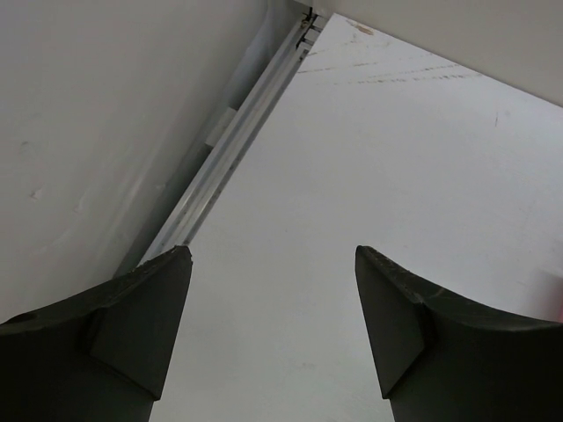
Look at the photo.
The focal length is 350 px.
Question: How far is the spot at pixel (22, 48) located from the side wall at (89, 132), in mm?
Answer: Estimated: 97 mm.

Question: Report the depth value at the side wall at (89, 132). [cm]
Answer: The depth is 32.0 cm.

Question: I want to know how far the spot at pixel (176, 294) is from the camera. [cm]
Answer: Roughly 13.2 cm from the viewpoint.

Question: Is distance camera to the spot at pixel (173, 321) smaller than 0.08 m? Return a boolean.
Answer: false

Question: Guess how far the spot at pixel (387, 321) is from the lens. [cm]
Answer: The camera is 10.3 cm from the spot at pixel (387, 321).

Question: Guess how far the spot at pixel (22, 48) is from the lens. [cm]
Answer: 23.0 cm from the camera.

